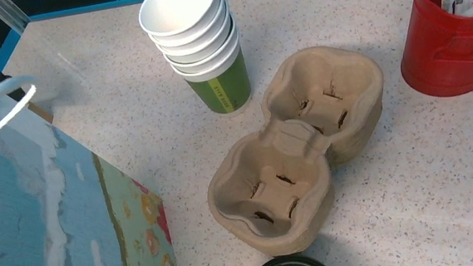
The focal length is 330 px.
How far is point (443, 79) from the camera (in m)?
0.339
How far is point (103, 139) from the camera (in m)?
0.538
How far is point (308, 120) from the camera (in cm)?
35.5
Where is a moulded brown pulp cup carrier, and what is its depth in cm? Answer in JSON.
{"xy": [293, 165], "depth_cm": 31.8}
